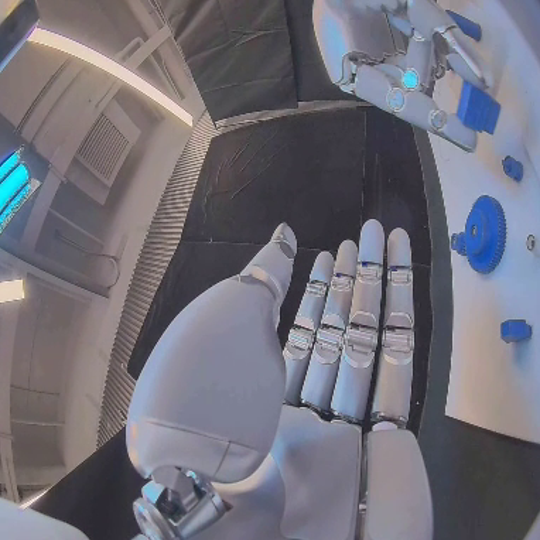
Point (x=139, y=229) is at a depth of 1410 mm.
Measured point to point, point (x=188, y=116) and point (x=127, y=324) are 1664 mm apart.
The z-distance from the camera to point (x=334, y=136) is 908 mm.
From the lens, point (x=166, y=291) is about 988 mm away.
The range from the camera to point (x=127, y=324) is 1108 mm.
